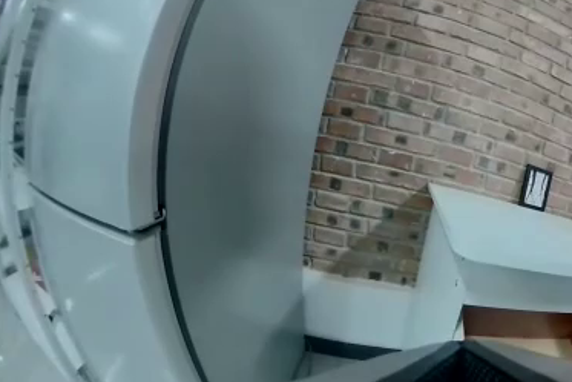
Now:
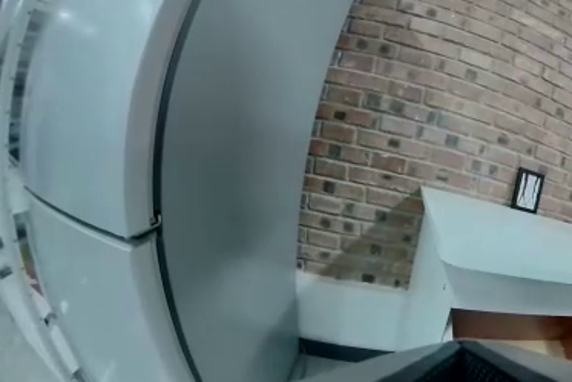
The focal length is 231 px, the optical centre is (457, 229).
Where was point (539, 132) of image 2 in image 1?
[546, 129]
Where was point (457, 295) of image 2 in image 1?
[469, 291]
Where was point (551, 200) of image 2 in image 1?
[559, 197]
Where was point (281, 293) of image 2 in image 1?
[287, 291]
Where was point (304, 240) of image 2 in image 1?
[310, 237]
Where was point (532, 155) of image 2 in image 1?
[540, 152]
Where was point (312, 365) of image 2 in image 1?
[317, 363]
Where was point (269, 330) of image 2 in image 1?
[274, 328]
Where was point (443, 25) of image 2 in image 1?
[450, 21]
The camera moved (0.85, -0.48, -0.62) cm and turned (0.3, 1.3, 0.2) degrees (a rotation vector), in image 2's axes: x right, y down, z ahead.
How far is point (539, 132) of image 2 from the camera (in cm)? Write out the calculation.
In image 1: (546, 129)
Lens distortion: too large to triangulate
Depth ≈ 79.4 cm
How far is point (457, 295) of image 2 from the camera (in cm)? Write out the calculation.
In image 1: (469, 291)
Lens distortion: small
With the camera's turn undone = (469, 291) rotated by (-0.3, -1.3, -0.2) degrees = (464, 292)
Parallax in x = 464 − 457 = 7 px, too small to triangulate
Depth ≈ 26.5 cm
